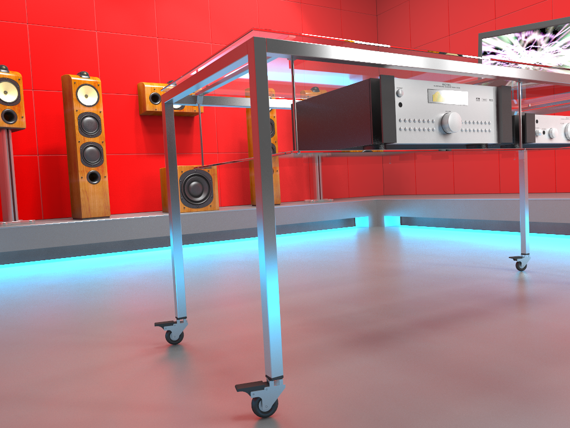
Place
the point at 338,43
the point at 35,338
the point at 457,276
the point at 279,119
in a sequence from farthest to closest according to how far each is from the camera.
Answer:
the point at 279,119, the point at 457,276, the point at 35,338, the point at 338,43

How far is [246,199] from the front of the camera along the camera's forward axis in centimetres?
474

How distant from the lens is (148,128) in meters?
4.25

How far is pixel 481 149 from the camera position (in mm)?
1165

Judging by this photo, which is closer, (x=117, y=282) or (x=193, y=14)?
(x=117, y=282)

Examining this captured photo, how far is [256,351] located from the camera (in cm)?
125

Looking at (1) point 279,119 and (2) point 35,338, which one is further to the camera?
(1) point 279,119

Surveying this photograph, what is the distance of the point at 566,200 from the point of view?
119 inches

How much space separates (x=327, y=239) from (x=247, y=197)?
132cm

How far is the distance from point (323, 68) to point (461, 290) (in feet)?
3.51

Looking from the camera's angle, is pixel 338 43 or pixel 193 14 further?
pixel 193 14

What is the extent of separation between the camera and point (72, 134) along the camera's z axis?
3485 millimetres

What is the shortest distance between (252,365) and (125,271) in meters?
1.69

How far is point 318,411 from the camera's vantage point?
2.98 ft

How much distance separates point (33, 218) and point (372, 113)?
3.50 metres

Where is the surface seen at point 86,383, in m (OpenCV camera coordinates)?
(-0.44, 0.38, 1.10)

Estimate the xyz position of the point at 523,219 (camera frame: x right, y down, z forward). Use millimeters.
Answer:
(1014, 22, 2098)

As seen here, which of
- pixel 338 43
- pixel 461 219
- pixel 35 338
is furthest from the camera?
pixel 461 219

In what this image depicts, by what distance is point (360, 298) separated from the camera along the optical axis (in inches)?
69.7

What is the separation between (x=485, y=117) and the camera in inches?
48.0

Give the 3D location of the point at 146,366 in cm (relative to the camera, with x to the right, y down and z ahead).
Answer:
(-33, 37, 119)

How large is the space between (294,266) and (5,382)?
1.57 metres

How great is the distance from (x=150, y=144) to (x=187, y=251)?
1.29 meters
